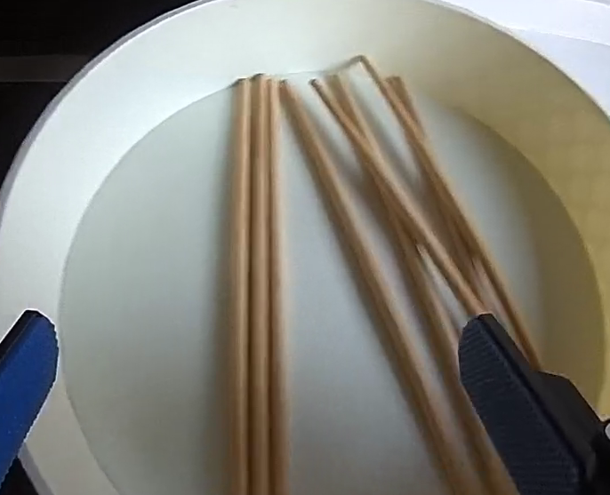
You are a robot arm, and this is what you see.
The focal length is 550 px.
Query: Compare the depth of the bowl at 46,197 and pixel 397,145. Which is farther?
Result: pixel 397,145
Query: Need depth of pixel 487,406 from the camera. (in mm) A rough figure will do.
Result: 98
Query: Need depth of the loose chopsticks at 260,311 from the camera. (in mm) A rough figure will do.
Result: 225
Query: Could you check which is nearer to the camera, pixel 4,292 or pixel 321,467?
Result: pixel 4,292
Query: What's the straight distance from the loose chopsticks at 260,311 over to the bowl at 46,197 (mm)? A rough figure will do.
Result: 99
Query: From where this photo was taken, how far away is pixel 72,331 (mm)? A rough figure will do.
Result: 212
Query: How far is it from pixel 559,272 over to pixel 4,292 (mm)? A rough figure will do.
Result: 249
